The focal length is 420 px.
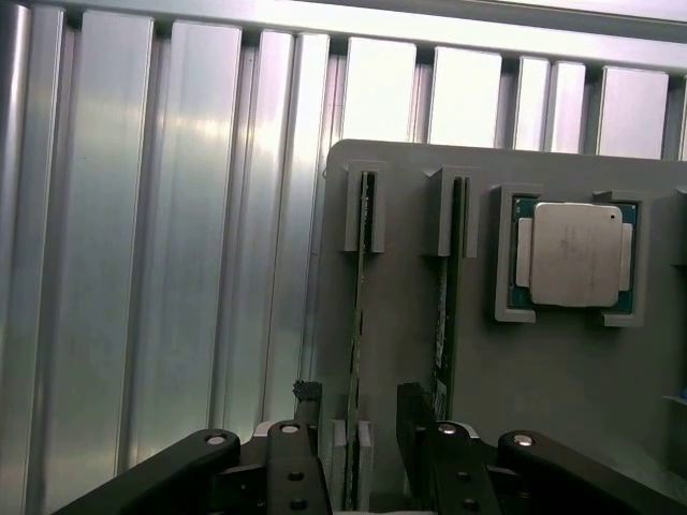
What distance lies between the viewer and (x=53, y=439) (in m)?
0.189

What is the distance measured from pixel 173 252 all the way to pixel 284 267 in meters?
0.051

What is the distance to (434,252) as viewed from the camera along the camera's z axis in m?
0.171

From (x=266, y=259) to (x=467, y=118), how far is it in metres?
0.112

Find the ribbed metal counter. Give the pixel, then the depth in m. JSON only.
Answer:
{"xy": [162, 269], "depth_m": 0.190}

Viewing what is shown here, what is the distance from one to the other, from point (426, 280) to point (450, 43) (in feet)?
0.360

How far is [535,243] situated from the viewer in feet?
0.571

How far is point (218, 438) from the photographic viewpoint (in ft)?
0.322

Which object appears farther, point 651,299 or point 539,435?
point 651,299

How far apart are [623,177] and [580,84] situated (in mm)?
48

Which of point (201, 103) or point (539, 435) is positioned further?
point (201, 103)

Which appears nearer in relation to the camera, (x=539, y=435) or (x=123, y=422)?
(x=539, y=435)

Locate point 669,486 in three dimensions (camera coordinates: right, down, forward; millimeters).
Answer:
(149, 103, 192)

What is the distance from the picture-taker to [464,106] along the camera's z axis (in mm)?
193

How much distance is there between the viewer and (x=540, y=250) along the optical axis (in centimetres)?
17.4

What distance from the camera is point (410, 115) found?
19.4 cm

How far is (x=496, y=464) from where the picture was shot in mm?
100

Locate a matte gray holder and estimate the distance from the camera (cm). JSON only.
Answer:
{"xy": [558, 376], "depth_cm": 18.8}

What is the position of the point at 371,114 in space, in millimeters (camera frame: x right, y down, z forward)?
(13, -67, 192)
